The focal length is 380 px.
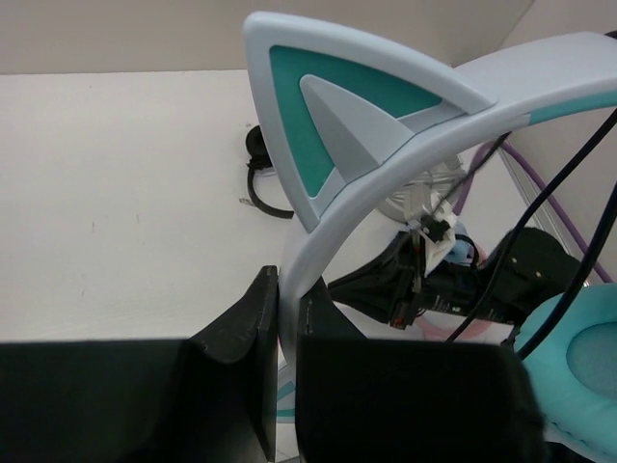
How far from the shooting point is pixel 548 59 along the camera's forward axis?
7.8 centimetres

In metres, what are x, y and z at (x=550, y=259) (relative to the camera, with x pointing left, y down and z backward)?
(-0.215, 0.022, -0.332)

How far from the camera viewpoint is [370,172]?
0.089 m

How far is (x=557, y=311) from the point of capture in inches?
6.75

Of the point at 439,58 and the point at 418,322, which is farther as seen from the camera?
the point at 439,58

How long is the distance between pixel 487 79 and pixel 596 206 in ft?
2.709

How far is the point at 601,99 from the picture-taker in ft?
0.233

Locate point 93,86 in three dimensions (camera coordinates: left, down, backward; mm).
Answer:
(390, -270, -682)

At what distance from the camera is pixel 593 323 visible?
0.163 m

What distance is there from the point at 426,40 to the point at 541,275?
2.223 feet

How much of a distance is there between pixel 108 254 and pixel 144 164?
167 millimetres

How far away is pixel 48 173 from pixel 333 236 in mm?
654

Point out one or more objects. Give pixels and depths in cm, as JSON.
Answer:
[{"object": "headband", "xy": [386, 164], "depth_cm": 8.6}]

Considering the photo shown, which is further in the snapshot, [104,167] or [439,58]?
[439,58]

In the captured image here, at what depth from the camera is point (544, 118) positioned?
0.074m

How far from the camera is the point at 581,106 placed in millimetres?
72

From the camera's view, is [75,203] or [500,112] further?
[75,203]

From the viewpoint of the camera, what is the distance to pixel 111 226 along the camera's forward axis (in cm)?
57.5
